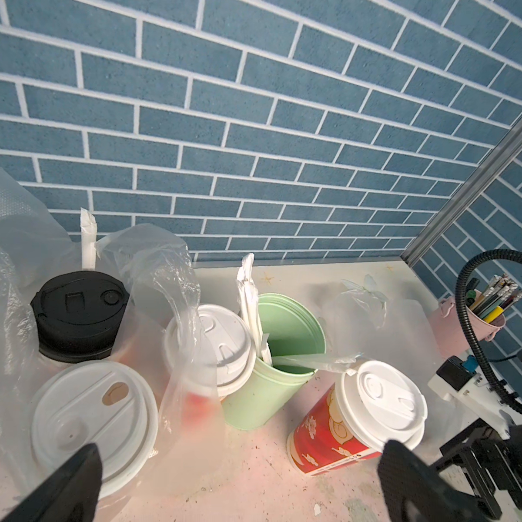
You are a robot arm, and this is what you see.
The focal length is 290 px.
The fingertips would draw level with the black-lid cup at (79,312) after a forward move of 15 cm.
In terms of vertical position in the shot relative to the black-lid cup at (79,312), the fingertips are further down.
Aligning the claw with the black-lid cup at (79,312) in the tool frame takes 14 cm left and 5 cm down.
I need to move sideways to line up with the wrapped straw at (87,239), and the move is 14 cm left.
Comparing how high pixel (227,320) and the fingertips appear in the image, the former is higher.
